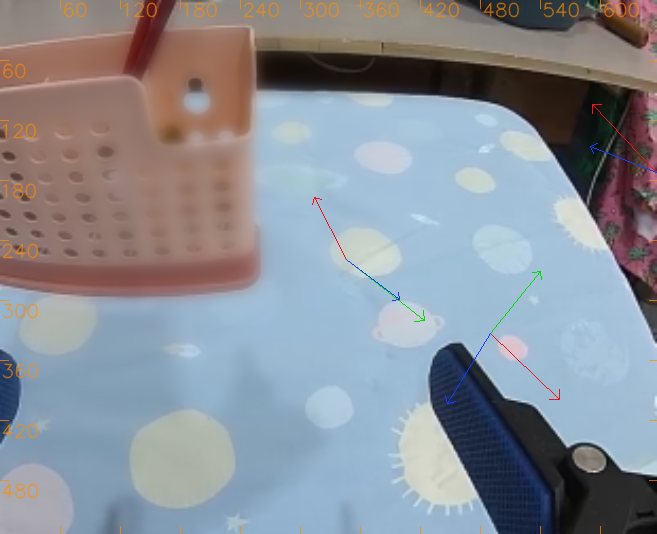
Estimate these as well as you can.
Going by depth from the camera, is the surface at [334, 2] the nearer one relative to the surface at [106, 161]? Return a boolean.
False
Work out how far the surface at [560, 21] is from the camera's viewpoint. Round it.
About 62 cm.
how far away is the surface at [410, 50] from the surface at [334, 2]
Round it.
About 15 cm.
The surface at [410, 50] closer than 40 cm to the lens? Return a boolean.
False
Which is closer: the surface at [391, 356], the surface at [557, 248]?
The surface at [391, 356].
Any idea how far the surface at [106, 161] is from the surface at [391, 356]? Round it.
About 19 cm.
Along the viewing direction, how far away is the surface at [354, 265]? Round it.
About 33 cm.
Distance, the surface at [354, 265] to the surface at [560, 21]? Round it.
About 55 cm.
